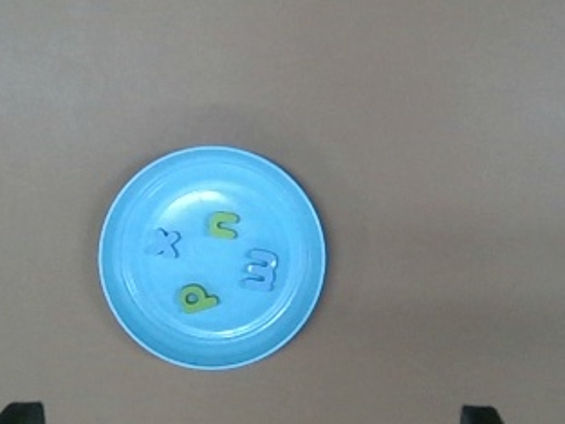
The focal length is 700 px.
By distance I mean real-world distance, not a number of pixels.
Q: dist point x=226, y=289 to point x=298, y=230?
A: That's roughly 8.6cm.
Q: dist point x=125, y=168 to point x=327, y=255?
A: That's roughly 20.1cm.
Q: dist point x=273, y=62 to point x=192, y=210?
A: That's roughly 15.3cm.
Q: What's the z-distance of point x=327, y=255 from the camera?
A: 65.0cm, roughly.
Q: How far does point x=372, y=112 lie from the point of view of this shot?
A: Point x=372, y=112 sits about 63.9cm away.
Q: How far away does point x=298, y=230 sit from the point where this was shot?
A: Roughly 63.7cm from the viewpoint.
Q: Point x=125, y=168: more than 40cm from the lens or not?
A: yes
